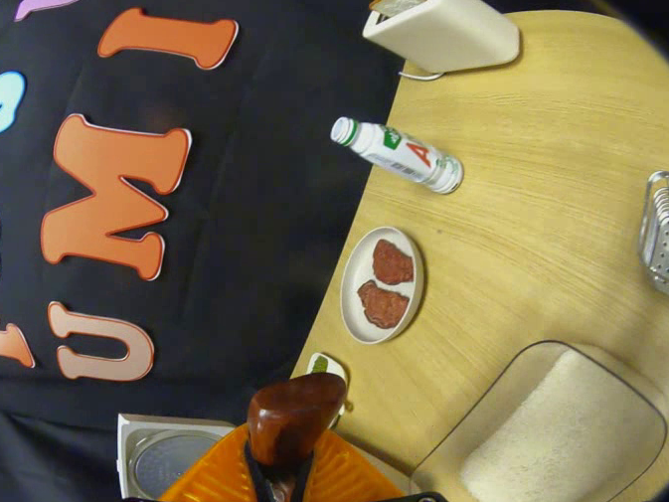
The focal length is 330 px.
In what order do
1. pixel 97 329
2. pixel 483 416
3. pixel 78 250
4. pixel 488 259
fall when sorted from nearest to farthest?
pixel 483 416
pixel 488 259
pixel 78 250
pixel 97 329

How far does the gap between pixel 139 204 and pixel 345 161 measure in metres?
0.453

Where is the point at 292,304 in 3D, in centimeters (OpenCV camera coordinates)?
(-10.3, 15.3, 78.6)

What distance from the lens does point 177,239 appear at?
61.2cm

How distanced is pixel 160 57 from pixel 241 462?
2.322 ft

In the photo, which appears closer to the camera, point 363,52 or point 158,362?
point 363,52

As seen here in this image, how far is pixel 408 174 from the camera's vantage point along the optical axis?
412 millimetres

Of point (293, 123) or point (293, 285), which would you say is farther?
point (293, 285)

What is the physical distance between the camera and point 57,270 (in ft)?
1.659

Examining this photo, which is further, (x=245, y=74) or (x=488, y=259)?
(x=245, y=74)

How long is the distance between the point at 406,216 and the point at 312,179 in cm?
24.7

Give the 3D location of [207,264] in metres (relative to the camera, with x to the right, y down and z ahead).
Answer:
(-0.279, 0.032, 0.660)

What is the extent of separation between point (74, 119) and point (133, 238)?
32.8 cm

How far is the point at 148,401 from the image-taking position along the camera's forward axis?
736 millimetres

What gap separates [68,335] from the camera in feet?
1.844

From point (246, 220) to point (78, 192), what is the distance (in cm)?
37.4

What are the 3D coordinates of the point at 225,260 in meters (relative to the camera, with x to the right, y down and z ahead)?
(-0.241, 0.023, 0.674)

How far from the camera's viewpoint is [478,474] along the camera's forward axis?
0.826ft

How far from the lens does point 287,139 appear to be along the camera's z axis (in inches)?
24.57

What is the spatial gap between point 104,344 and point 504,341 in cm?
84.3

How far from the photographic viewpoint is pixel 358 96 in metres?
0.639

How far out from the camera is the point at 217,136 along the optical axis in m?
0.566

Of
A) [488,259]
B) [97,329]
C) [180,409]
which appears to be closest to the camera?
[488,259]
